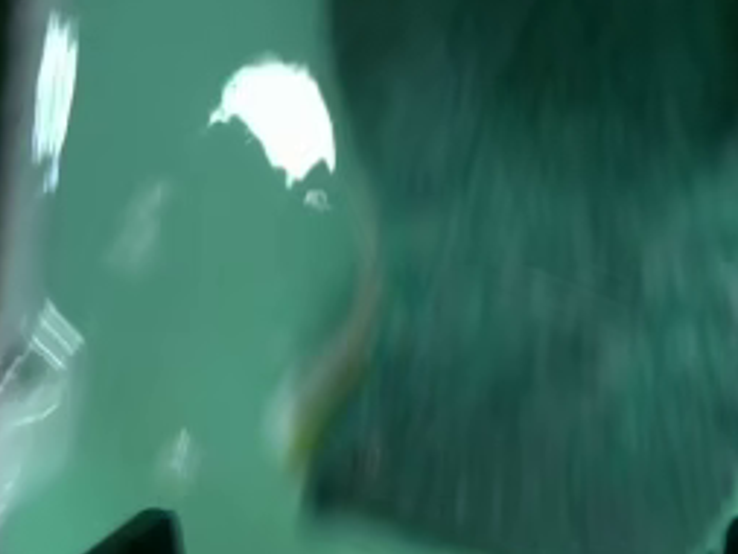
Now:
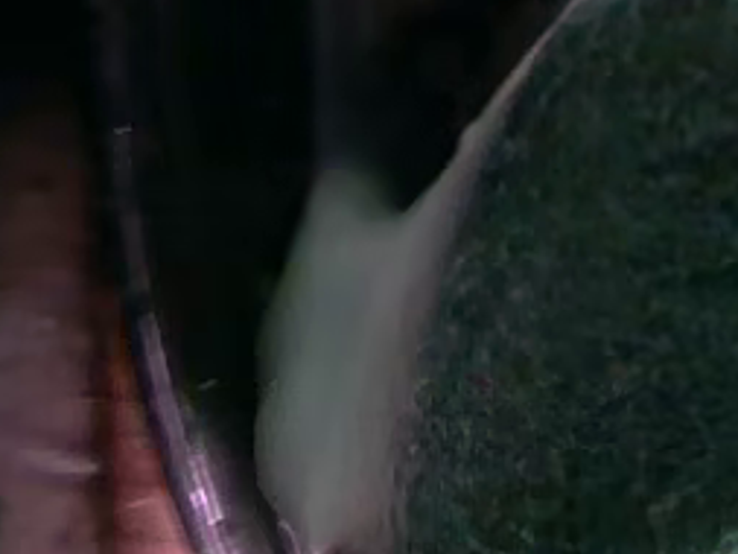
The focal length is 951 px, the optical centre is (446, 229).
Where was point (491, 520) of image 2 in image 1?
moved
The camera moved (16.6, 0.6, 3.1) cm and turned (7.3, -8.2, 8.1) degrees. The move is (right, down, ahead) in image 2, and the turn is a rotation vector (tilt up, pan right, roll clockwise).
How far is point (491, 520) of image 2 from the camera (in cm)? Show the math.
Match in image 1: it moved, so can't triangulate
Estimated depth ≈ 7.8 cm
